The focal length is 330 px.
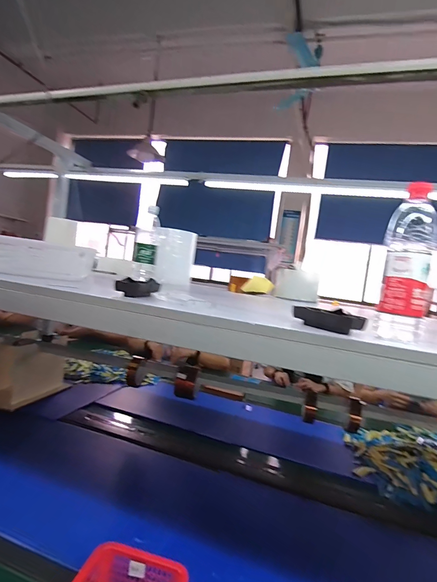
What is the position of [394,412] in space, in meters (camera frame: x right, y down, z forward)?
(0.752, 0.519, 1.407)

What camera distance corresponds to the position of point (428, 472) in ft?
3.177

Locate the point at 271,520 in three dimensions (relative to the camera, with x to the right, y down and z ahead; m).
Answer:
(0.123, 0.532, 0.765)

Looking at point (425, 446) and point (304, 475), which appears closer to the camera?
point (304, 475)

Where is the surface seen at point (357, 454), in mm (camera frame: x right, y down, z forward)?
(453, 532, 1075)

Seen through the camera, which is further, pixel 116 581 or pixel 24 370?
pixel 24 370

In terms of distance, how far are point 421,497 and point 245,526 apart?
1.625 feet

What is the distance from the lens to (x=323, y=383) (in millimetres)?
1694

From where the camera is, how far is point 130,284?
57.5cm

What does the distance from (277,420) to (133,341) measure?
0.887 m

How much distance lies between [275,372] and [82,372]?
94.4 centimetres

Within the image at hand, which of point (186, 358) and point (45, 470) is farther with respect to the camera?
point (186, 358)

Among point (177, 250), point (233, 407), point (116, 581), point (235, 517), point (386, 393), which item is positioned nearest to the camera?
point (116, 581)

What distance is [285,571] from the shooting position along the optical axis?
64.5 centimetres

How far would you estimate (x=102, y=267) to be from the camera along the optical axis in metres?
1.290

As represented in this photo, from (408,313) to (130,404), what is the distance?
111.4cm

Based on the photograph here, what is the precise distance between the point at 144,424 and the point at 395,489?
73.7cm

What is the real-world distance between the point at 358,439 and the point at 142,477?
0.726 meters

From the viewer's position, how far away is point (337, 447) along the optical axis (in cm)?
112.9

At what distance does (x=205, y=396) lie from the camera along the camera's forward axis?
1.359m

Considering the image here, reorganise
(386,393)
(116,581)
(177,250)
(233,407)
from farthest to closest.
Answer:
(386,393) > (233,407) > (177,250) > (116,581)

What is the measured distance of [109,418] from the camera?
104.5 cm

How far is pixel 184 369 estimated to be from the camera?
1.019 metres
